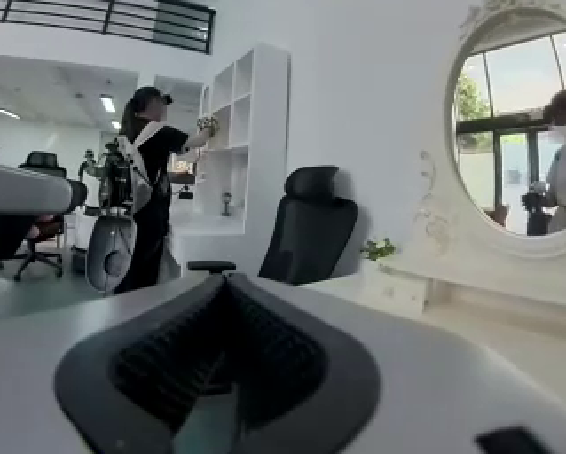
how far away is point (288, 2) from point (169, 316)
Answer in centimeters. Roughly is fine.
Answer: Approximately 203 cm.
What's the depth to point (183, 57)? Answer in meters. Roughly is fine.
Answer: I'd say 2.88 m.
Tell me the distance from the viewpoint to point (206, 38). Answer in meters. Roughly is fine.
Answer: The camera is 2.93 m from point (206, 38).
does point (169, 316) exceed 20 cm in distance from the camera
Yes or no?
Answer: No
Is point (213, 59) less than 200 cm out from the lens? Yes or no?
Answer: No
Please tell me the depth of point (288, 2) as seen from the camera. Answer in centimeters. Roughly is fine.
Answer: Estimated at 141 cm.
